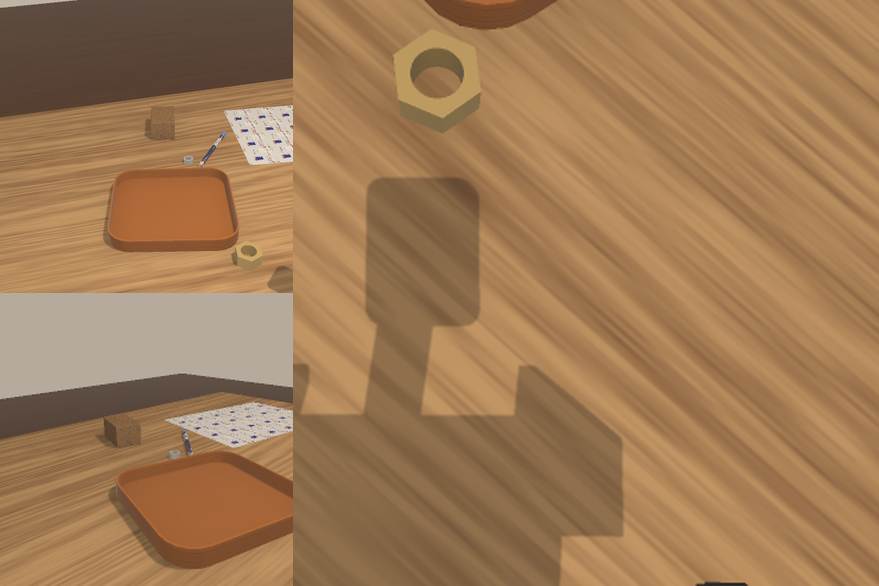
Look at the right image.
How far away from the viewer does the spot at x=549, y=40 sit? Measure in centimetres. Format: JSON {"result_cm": 34.7}
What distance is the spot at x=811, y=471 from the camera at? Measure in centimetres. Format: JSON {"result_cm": 33.4}
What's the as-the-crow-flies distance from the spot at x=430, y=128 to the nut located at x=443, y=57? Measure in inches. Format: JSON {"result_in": 1.1}
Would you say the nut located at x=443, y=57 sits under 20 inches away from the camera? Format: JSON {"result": true}
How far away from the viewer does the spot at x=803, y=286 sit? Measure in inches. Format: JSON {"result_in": 13.6}
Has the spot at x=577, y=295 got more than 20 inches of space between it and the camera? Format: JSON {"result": false}
